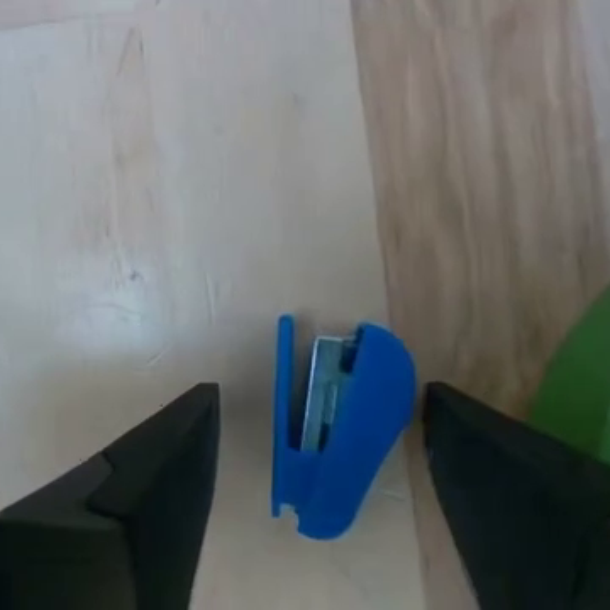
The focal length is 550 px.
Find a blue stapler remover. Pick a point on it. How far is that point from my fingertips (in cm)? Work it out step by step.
Where the fingertips would meet: at (325, 406), depth ≈ 11.0 cm
Blue stapler remover: at (341, 426), depth ≈ 10.0 cm
Forward = object depth - fingertip depth = 10.0 - 11.0 = -1.0 cm
Right of the fingertips ≈ 0.2 cm
Down from the fingertips ≈ 0.2 cm
Distance = sqrt(forward^2 + right^2 + down^2) = sqrt((-1.0)^2 + 0.2^2 + 0.2^2) = 1.0 cm
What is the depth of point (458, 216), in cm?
11.2
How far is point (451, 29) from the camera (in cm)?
11.1
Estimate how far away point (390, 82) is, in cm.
11.2
